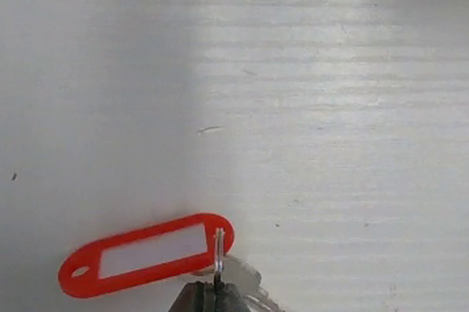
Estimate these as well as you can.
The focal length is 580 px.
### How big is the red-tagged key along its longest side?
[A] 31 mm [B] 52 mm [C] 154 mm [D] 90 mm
[B]

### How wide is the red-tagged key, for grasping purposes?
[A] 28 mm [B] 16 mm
[B]

